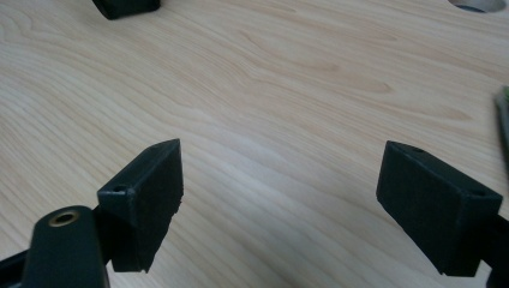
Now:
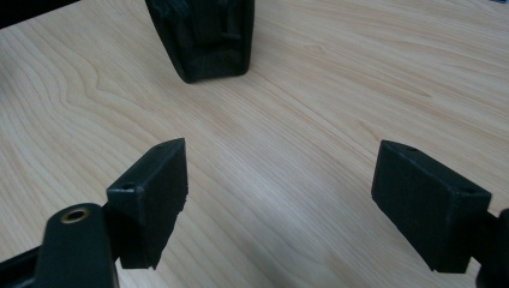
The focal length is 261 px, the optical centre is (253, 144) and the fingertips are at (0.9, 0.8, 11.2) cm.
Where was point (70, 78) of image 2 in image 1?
[6, 25]
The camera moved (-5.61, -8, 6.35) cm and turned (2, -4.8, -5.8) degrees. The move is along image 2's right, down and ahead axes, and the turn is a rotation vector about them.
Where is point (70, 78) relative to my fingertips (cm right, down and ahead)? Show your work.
Same point in image 1: (6, 25)
Lens distortion: small
Corrected for the turn = (6, 25) rotated by (-2, 4.8, 5.8) degrees = (59, 22)
Shift in y = 22 - 78 = -56 px
Pixels from centre = 22 - 144 = -122 px
Depth = (focal length * move down - pixels from centre * move ahead) / shift = (261 * (-8) - (-122) * 6.35) / (-56) = (-2088 - (-774.7)) / (-56) = -1313.3 / (-56) = 23.5 cm
Right of the camera: about -16.6 cm
Down from the camera: about -6.0 cm
Offset = (right, down, depth) - fingertips = (-16.6, -6.0, 23.5) - (0.9, 0.8, 11.2) = (-17.5, -6.8, 12.3) cm
If I closed now, would that point be between the fingertips? no
